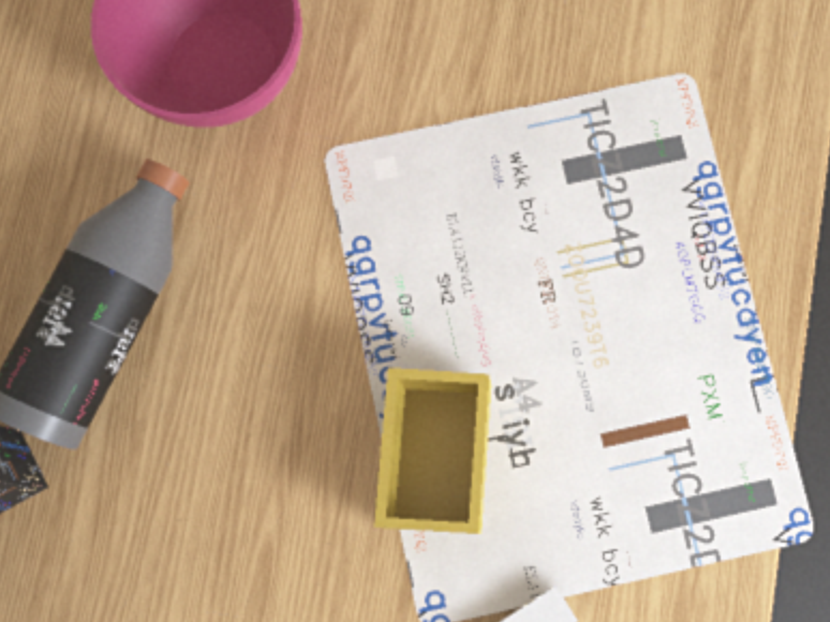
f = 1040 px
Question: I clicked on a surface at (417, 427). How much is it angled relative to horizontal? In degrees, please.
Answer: About 0 deg.

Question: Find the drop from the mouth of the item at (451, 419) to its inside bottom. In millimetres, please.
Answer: About 45 mm.

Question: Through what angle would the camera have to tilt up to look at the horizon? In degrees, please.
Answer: About 76 deg.

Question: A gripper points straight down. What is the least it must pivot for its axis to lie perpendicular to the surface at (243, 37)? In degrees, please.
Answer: About 0 deg.

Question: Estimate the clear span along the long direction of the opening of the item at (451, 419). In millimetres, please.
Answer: About 83 mm.

